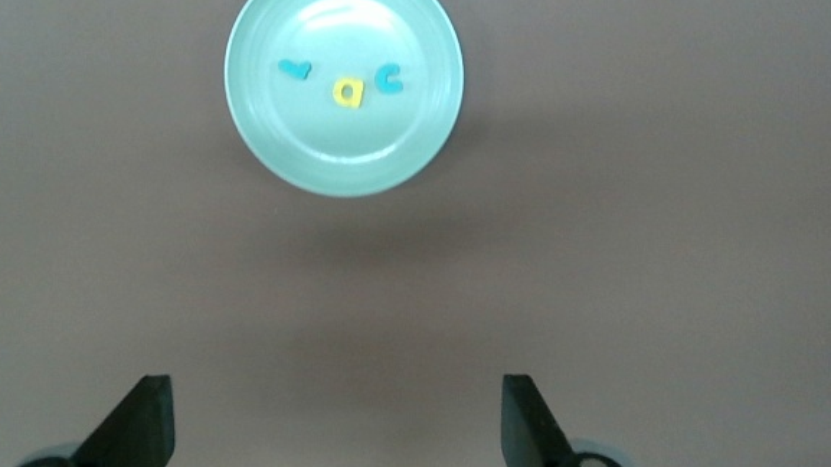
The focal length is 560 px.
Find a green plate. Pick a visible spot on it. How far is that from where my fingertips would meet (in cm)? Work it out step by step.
Where the fingertips would meet: at (339, 387), depth: about 16.4 cm
Green plate: at (346, 61), depth: about 47.3 cm
Ahead = object depth - fingertip depth = 47.3 - 16.4 = 30.9 cm
Right of the fingertips: about -1.4 cm
Down from the fingertips: about -16.0 cm
Straight-line distance = sqrt(ahead^2 + right^2 + down^2) = sqrt(30.9^2 + (-1.4)^2 + (-16.0)^2) = 34.8 cm
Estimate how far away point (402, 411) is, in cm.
56.0
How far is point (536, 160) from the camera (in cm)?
49.4
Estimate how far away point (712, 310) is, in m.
0.520
